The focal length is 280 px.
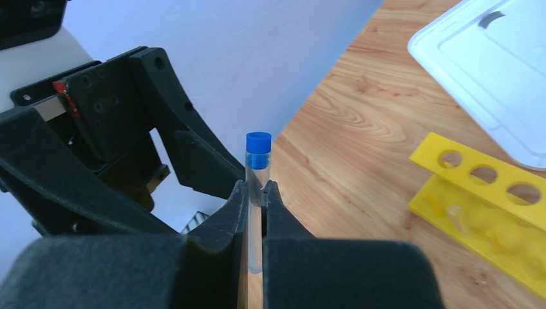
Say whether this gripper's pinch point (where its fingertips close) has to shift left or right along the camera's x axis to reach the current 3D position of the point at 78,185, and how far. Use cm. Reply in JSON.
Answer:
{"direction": "left", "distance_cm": 7.7}

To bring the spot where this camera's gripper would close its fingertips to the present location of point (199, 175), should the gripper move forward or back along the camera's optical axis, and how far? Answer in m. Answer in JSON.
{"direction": "forward", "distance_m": 0.043}

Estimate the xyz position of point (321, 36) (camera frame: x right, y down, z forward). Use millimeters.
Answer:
(111, -254, 601)

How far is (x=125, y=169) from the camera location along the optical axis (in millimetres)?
169

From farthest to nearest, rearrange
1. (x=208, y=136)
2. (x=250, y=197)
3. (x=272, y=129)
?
1. (x=272, y=129)
2. (x=208, y=136)
3. (x=250, y=197)

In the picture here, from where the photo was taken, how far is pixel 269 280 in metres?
0.031

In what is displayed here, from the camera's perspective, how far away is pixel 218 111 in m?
0.574

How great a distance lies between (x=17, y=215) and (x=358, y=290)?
25.02 inches

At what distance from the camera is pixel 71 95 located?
0.133 meters

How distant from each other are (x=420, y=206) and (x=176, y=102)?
320 millimetres

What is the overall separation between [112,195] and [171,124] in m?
0.062

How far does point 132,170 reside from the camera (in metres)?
0.174

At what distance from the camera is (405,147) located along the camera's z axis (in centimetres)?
40.9

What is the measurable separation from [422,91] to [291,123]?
0.257 meters

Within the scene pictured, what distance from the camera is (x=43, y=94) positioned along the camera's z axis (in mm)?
132

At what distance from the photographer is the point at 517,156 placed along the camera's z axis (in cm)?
31.2

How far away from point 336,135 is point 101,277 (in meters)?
0.495

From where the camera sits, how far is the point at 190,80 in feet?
1.703

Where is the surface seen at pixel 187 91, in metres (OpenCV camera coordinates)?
(-0.158, -0.118, 0.526)

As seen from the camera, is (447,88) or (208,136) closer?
(208,136)

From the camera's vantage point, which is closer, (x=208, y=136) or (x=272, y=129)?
(x=208, y=136)

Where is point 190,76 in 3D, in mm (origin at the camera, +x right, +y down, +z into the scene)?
(-149, -143, 516)

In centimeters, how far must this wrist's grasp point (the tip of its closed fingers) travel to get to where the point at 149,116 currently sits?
9.0

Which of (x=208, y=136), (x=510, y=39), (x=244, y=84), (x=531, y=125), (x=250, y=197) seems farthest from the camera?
(x=244, y=84)

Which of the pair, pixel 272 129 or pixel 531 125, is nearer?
pixel 531 125

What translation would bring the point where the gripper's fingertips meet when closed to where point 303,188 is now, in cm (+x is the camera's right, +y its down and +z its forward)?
(6.5, 4.5, 34.8)
